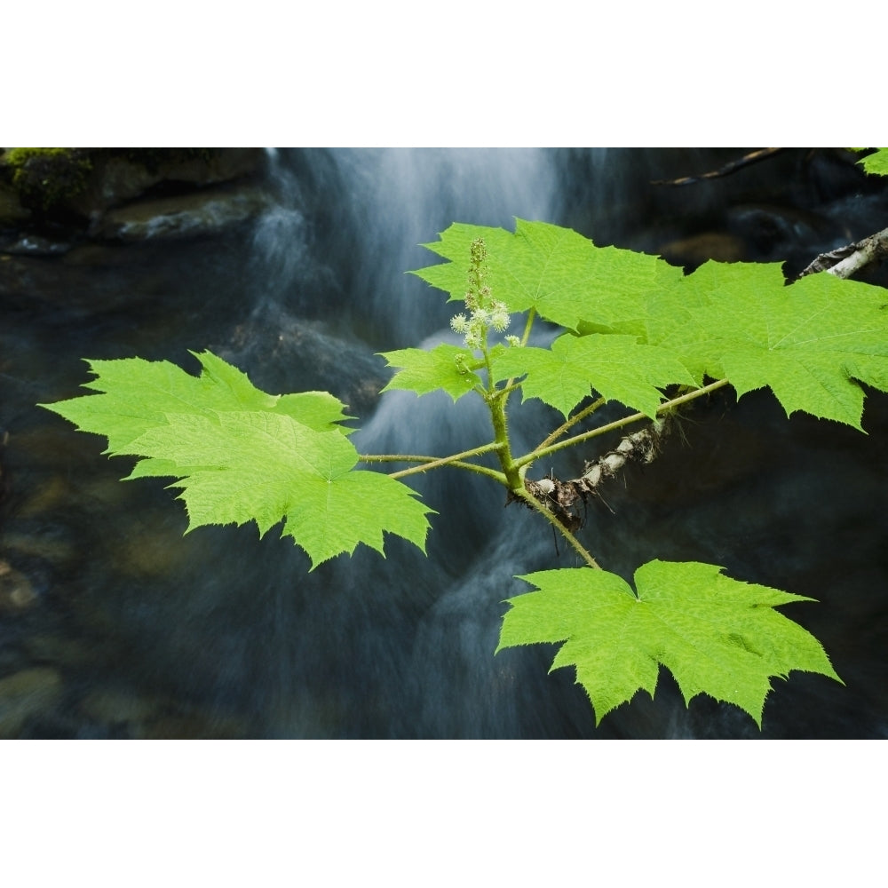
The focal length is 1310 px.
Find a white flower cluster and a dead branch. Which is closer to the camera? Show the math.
White flower cluster: pixel (480, 305), depth ≈ 112.5 cm
Dead branch: pixel (597, 473), depth ≈ 132.0 cm
Compare the depths: 112.5 < 132.0
Closer: white flower cluster
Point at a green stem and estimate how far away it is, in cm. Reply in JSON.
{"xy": [619, 424], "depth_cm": 126.7}
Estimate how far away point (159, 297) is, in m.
1.953
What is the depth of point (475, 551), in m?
1.860
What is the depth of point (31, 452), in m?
1.869
